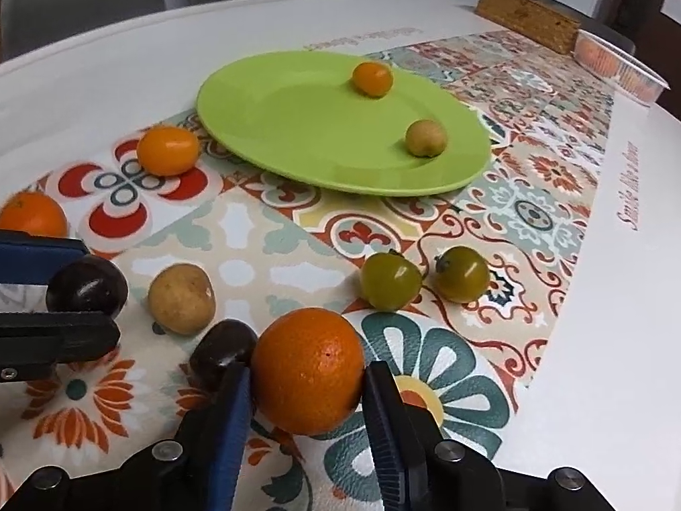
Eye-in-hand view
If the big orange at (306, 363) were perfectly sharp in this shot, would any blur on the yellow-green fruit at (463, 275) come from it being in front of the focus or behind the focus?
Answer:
Behind the focus.
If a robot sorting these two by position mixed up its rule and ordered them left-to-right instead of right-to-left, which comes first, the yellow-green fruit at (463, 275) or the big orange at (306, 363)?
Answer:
The big orange.
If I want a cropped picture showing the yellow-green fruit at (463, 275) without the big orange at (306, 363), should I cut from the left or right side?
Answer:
Left.
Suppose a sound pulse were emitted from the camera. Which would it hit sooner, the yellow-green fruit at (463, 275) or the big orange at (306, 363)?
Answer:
The big orange.
